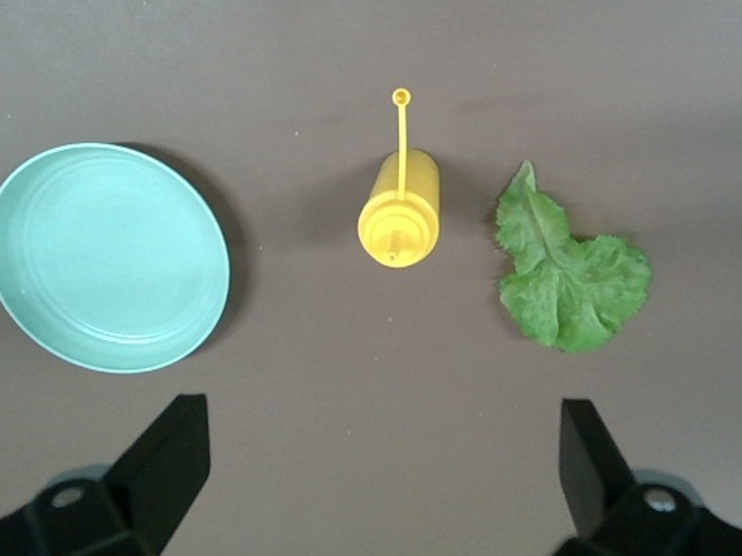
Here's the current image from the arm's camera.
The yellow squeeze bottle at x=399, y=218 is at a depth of 339 millimeters.
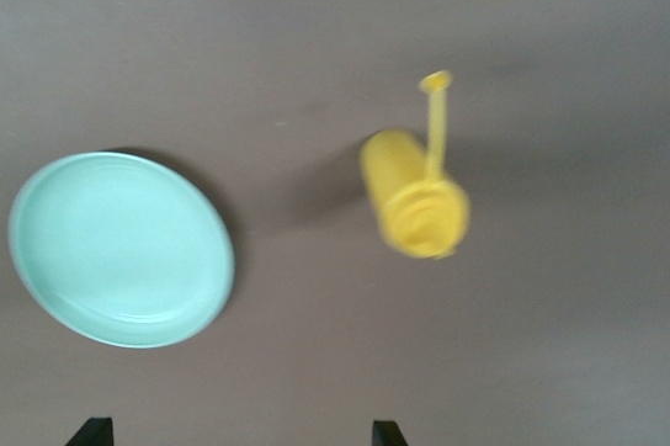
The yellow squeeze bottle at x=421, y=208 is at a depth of 269 millimeters.
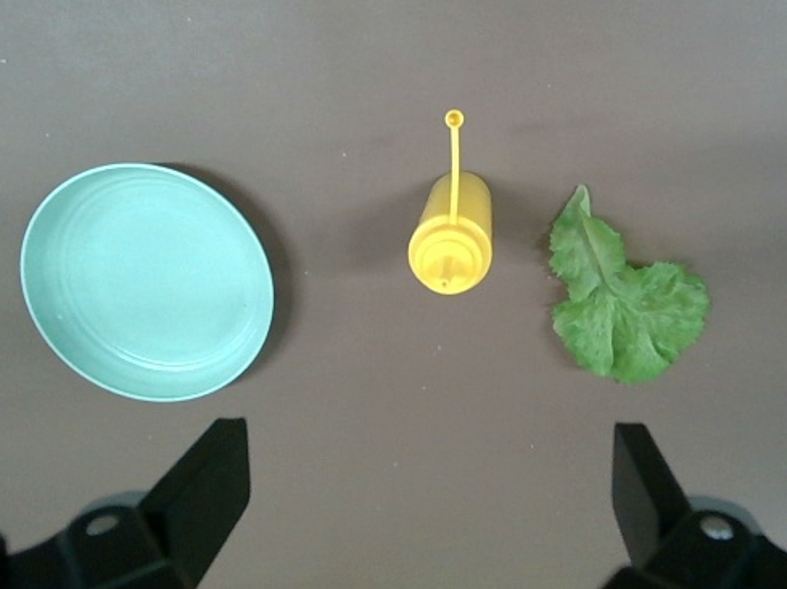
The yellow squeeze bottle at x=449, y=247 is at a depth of 340 millimeters.
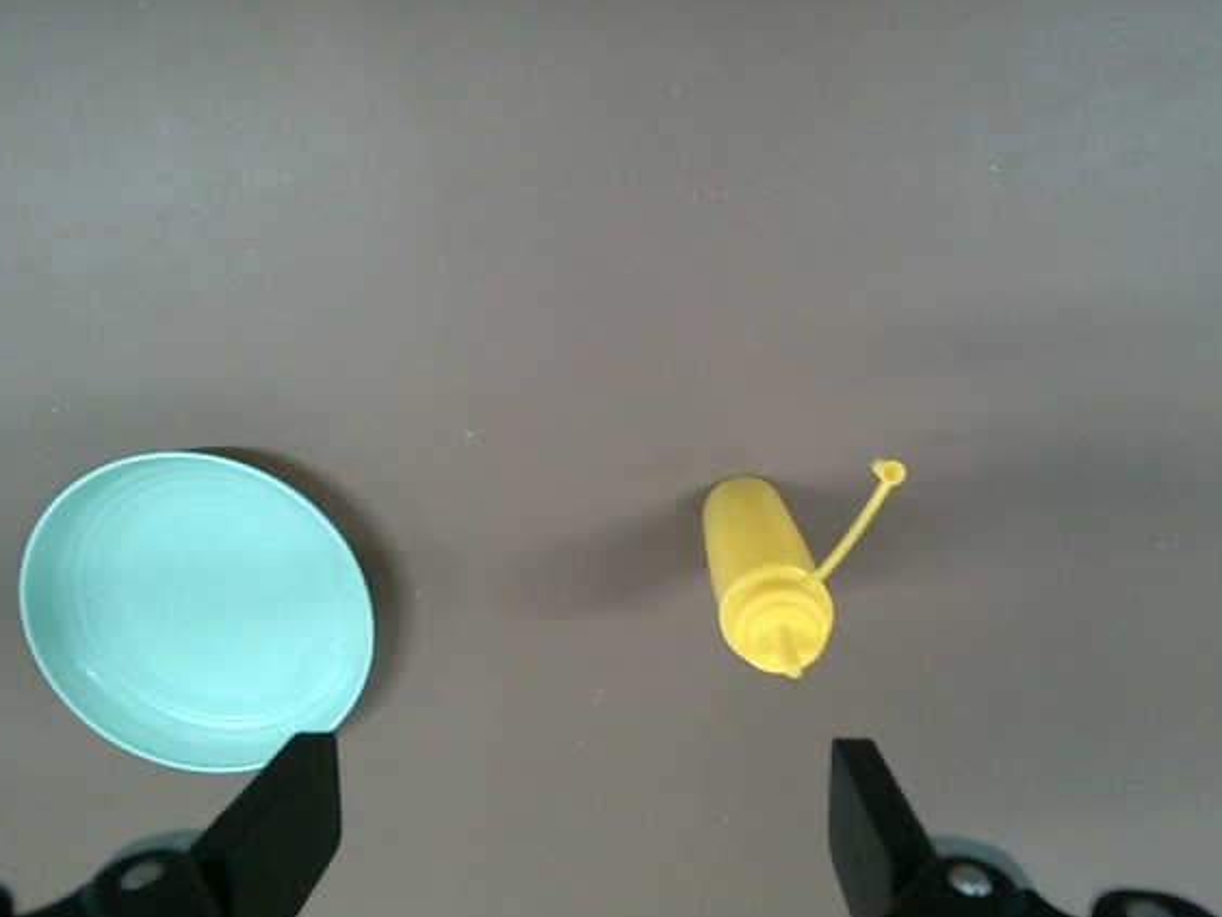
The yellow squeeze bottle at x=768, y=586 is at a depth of 344 millimeters.
